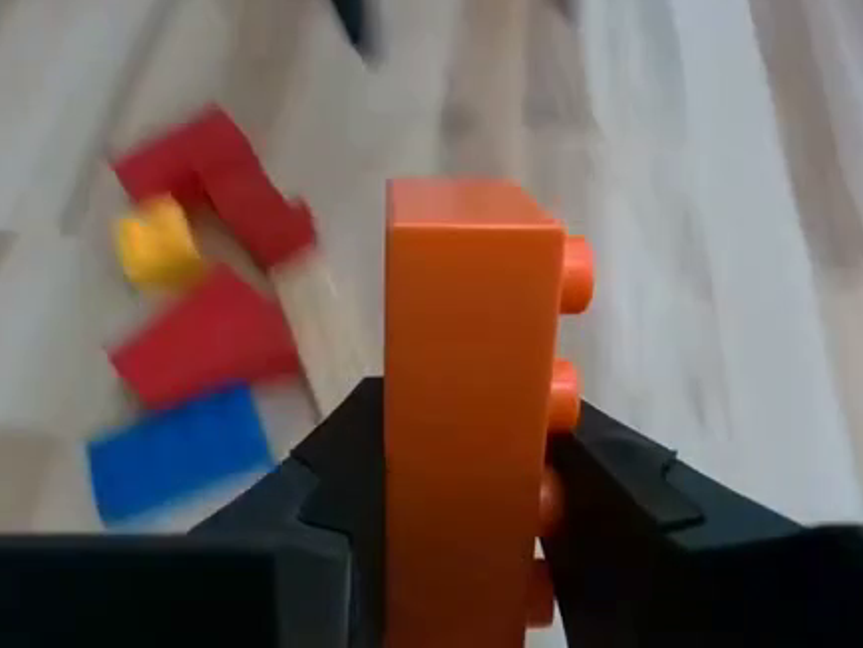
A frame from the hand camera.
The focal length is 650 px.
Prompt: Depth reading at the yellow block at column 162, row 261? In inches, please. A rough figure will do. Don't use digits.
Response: Eleven inches

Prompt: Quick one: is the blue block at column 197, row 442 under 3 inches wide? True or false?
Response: True

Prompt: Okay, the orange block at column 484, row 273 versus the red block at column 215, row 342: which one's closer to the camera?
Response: The orange block

